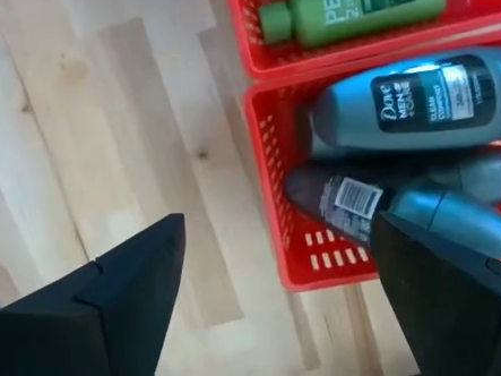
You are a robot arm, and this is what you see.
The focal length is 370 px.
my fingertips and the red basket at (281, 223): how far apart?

0.093 m

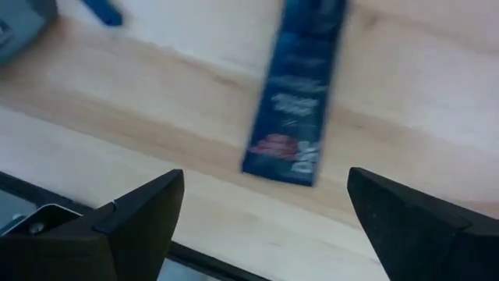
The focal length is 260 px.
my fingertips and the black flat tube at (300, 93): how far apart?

0.043 m

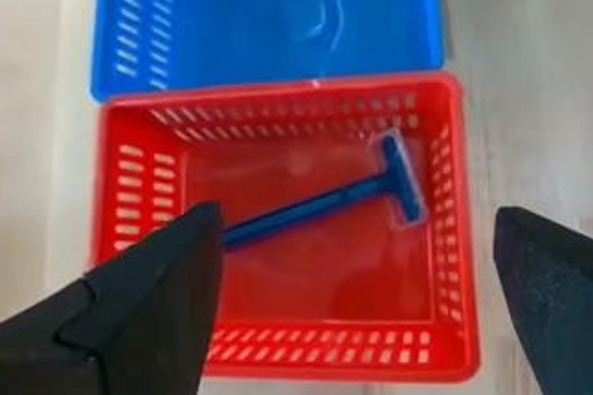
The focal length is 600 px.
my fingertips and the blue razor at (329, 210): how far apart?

0.163 m

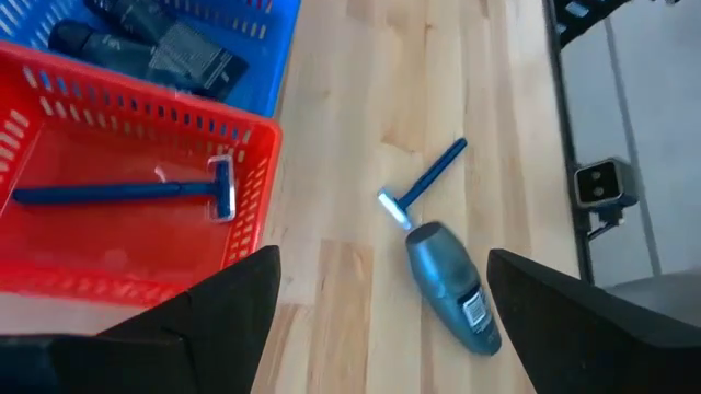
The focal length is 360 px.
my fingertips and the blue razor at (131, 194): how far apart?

0.177 m

